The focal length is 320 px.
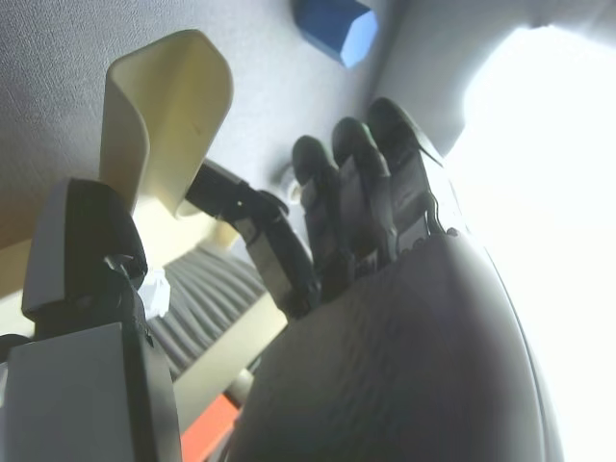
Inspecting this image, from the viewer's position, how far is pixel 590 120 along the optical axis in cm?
21.6

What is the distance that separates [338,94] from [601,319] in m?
0.337

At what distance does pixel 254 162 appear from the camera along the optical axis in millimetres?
250

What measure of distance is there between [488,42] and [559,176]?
0.393 ft

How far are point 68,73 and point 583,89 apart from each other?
0.934ft

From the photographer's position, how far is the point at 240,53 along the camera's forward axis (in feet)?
0.562

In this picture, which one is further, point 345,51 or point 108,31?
point 345,51

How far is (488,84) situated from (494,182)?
3.56 inches

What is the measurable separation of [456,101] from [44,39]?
0.279 m

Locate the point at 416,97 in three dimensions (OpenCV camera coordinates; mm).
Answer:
(84, -143, 306)

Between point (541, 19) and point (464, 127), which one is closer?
point (541, 19)

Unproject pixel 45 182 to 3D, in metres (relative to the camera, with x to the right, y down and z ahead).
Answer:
(-0.122, -0.027, 0.134)

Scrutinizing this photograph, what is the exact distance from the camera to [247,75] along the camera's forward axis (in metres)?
0.187

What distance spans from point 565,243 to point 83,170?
36.4cm

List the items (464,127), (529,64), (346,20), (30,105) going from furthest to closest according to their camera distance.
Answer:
(464,127) → (529,64) → (346,20) → (30,105)

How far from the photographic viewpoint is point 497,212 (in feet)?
1.058

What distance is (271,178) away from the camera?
0.290m

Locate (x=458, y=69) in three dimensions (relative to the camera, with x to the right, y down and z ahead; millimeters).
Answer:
(107, -146, 263)

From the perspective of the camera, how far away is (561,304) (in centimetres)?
33.7

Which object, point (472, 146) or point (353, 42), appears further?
point (472, 146)

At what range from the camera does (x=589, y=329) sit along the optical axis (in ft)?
1.082

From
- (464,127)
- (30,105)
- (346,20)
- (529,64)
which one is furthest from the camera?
(464,127)

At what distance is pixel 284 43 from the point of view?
7.56 inches
